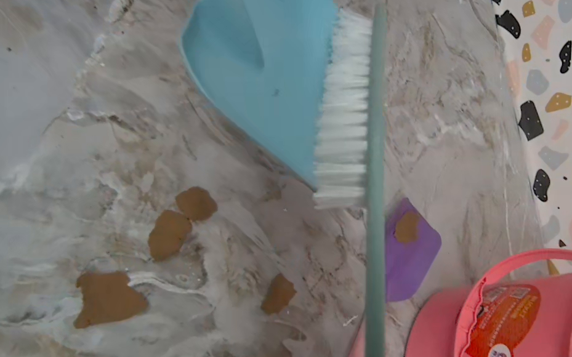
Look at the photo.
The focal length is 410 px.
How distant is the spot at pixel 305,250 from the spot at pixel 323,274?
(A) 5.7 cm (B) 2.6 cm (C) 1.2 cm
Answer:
(B) 2.6 cm
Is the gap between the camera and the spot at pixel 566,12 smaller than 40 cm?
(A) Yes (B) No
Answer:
(B) No
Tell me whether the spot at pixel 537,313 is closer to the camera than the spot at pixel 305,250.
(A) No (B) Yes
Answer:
(B) Yes
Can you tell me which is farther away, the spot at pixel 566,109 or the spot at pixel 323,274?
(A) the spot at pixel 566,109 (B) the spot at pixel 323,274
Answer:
(A) the spot at pixel 566,109
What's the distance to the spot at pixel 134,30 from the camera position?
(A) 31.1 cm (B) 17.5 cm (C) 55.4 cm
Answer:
(A) 31.1 cm
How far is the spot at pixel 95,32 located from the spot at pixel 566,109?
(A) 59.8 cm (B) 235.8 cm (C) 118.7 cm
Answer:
(A) 59.8 cm
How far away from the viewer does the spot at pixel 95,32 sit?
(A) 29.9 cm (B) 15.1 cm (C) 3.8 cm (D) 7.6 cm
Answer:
(A) 29.9 cm
